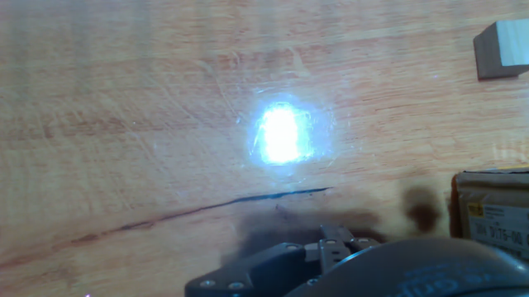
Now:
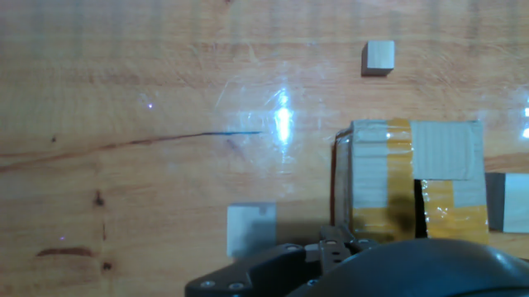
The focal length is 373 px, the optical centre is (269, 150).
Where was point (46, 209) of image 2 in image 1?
out of view
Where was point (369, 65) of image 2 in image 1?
[504, 62]
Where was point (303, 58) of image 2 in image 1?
[383, 62]
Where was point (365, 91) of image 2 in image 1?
[489, 103]
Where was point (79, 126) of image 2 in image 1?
[35, 210]
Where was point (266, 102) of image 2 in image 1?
[331, 139]
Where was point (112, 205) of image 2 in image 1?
out of view
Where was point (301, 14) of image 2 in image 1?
out of view
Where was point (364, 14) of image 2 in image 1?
out of view
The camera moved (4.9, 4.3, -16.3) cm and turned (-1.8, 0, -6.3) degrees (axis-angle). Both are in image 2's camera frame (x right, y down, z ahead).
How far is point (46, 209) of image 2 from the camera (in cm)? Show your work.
In image 1: out of view, so can't triangulate
Depth ≈ 42.3 cm
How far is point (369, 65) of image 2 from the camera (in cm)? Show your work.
In image 1: (504, 62)
Lens distortion: small
Corrected for the turn = (504, 62) rotated by (1.8, 0, 6.3) degrees = (515, 76)
Parallax in x = 515 − 369 = 146 px
Pixels from centre = 515 − 269 = 246 px
Depth = (focal length × move right − pixels from centre × move ahead) ÷ parallax = (373 × 4.9 − 246 × (-16.3)) ÷ 146 = (1827.7 − (-4009.8)) ÷ 146 = 5837.5 ÷ 146 = 40.0 cm
